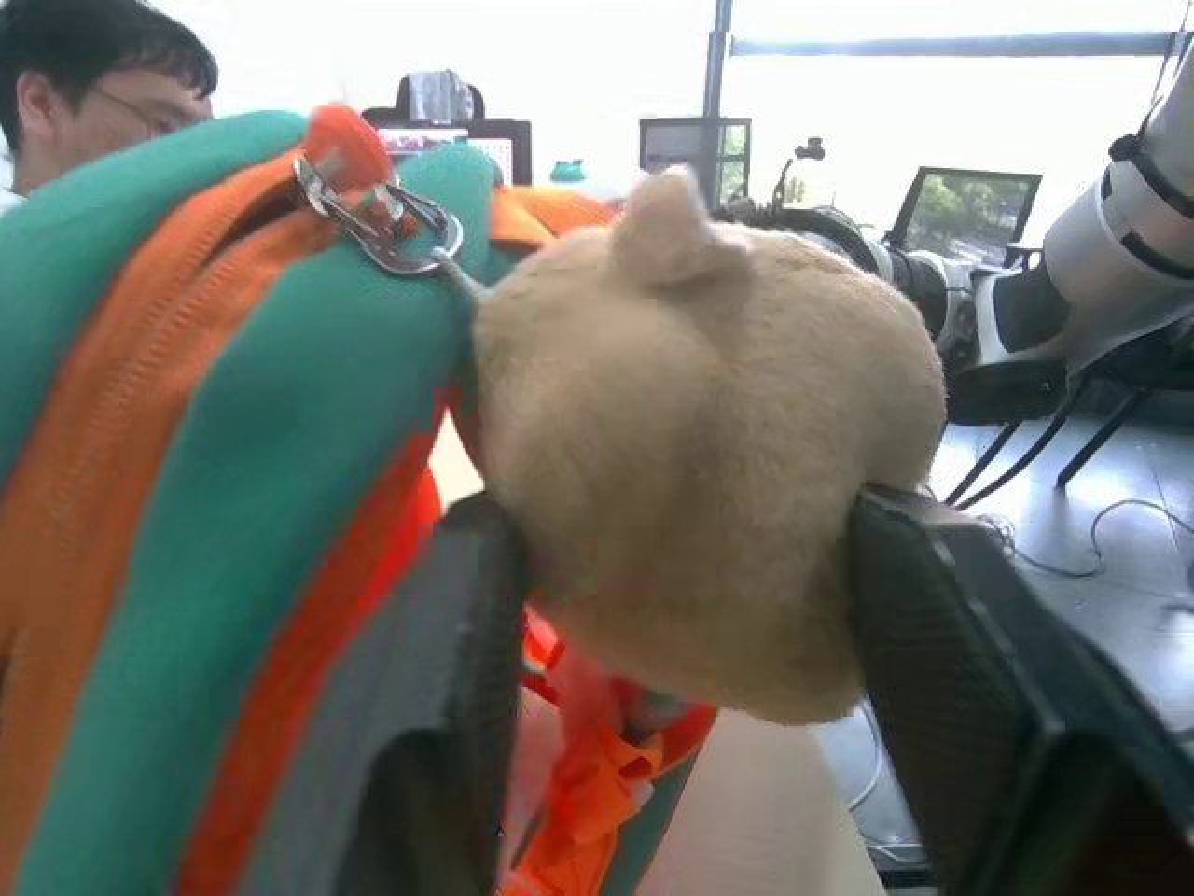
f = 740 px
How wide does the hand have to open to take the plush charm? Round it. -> Around 5 centimetres, I'd say.
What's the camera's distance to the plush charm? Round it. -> That's 9 centimetres.
